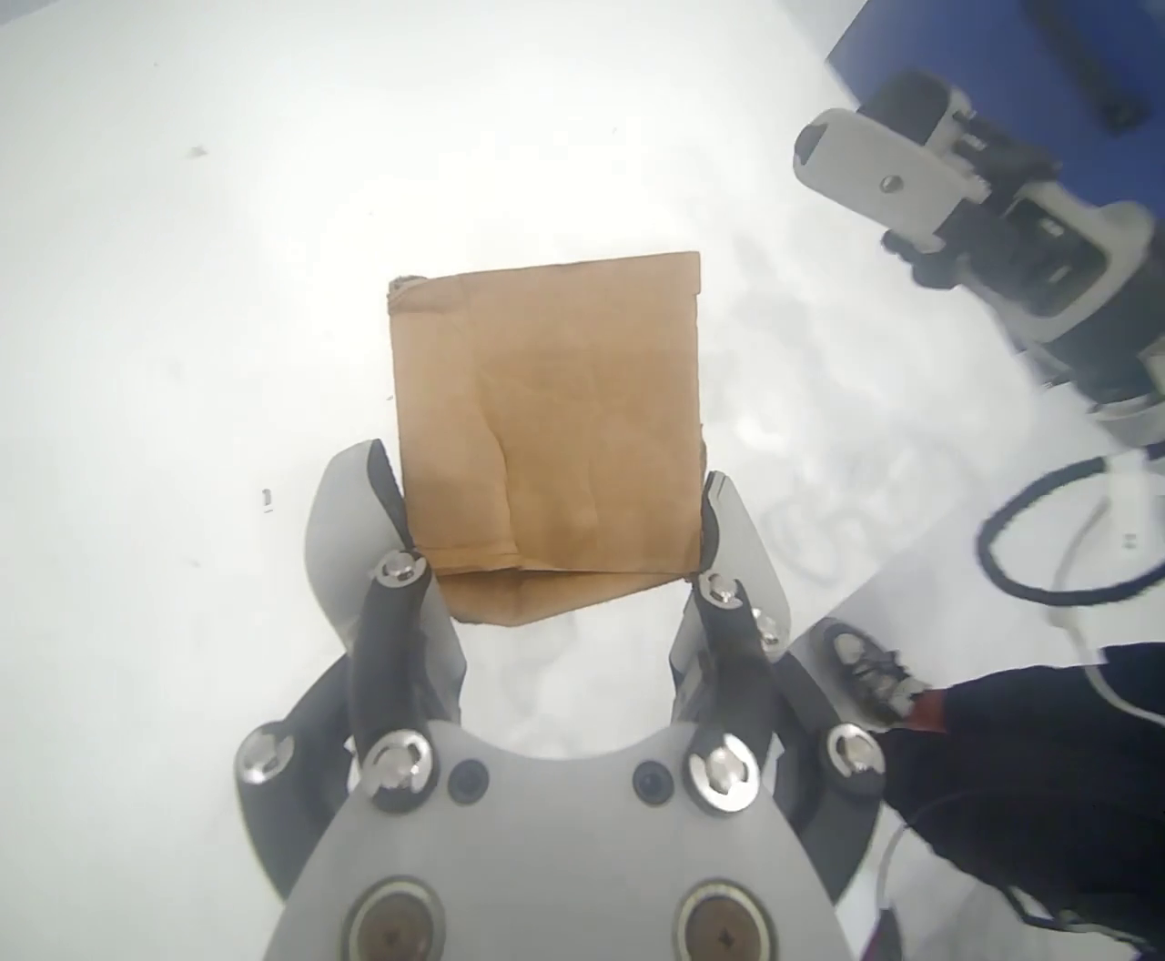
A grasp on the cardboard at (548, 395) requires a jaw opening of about 8 cm.
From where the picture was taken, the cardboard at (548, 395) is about 11 cm away.
